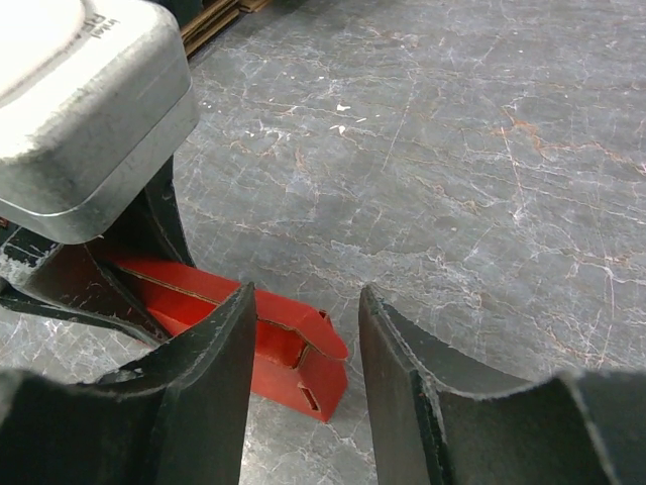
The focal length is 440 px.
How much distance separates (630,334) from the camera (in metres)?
0.23

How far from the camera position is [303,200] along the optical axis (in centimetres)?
30.4

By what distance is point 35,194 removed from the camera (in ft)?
0.21

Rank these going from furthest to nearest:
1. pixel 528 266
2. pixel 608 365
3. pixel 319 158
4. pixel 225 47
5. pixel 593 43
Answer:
1. pixel 225 47
2. pixel 593 43
3. pixel 319 158
4. pixel 528 266
5. pixel 608 365

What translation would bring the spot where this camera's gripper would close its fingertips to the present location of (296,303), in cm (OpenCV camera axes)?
(-0.4, 0.5, 1.1)

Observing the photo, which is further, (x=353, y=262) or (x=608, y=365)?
(x=353, y=262)

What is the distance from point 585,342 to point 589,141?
14.6 cm

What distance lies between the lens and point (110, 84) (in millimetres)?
67

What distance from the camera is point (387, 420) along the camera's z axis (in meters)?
0.09

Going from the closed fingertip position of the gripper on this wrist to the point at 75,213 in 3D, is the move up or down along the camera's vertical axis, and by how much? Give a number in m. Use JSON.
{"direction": "up", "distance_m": 0.022}

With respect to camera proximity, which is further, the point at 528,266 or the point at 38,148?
the point at 528,266

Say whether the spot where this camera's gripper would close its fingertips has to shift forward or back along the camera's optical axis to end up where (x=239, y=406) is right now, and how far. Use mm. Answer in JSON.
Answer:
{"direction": "back", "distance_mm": 43}

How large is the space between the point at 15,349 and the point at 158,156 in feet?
0.86

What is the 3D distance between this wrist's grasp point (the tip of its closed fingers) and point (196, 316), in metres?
0.05

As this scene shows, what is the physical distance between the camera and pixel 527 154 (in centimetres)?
30.0

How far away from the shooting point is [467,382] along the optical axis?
0.231ft

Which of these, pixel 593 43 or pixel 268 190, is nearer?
pixel 268 190

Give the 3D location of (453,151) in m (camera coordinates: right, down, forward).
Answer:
(0.092, -0.065, 0.311)

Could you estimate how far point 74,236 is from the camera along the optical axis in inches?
2.92

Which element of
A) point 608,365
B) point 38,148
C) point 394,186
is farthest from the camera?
point 394,186

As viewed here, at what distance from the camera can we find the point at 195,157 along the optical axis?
346mm

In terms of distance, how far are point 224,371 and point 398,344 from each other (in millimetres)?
37

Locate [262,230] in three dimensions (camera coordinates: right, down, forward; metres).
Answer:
(-0.041, -0.008, 0.295)

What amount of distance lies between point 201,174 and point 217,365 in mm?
272

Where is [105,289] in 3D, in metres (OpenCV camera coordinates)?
(-0.079, 0.017, 0.155)

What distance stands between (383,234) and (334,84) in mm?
161

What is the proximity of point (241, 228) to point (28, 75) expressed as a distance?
0.23 meters
